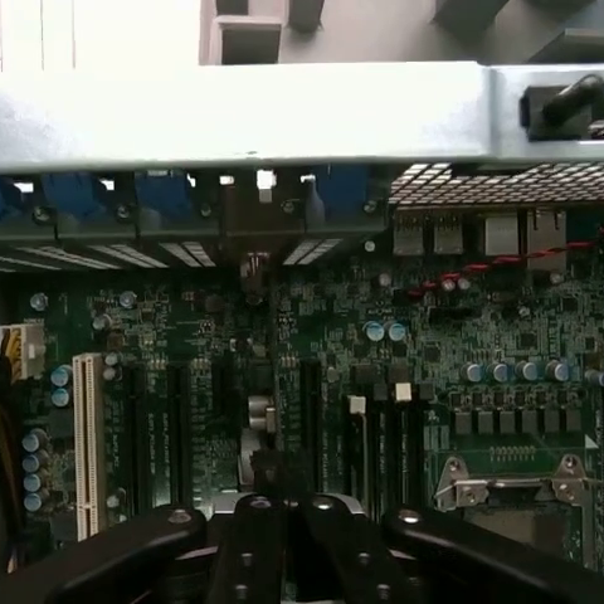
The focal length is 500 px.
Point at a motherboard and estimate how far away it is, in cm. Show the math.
Pixel: (424, 380)
Endpoints: (23, 384), (602, 397)
Apparent size = sqrt((602 - 23)^2 + (397 - 384)^2) = 579 px
True size: about 27.4 cm
Depth = focal length * true size / apparent size = 500 * 27.4 / 579 = 23.7 cm
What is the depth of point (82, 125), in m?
0.082
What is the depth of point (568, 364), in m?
0.232
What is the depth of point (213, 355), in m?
0.232
